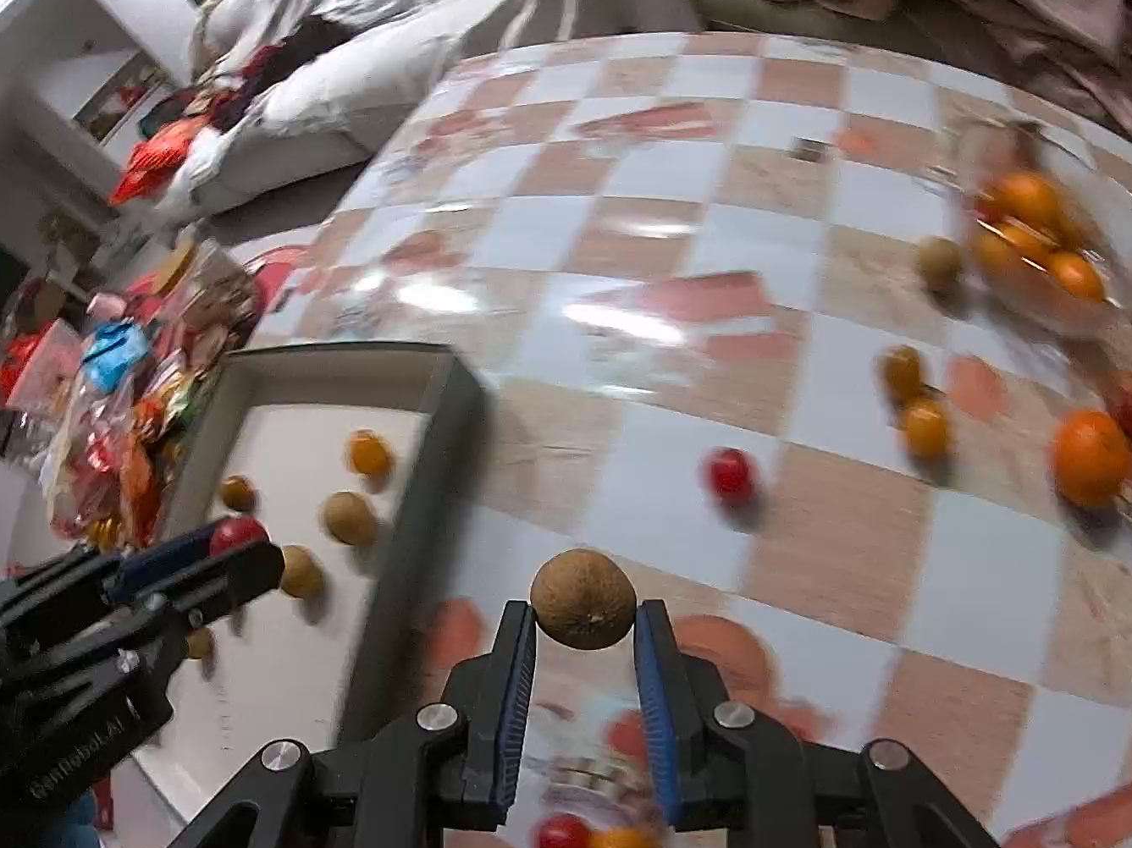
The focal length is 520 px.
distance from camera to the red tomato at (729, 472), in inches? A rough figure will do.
Around 7 in.
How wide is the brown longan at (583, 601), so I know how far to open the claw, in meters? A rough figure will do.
Around 0.03 m.
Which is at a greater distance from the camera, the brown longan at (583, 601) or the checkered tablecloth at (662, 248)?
The checkered tablecloth.
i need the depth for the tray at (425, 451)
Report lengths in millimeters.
Around 208 mm.
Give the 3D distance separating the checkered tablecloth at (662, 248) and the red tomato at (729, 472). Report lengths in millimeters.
Around 131 mm.
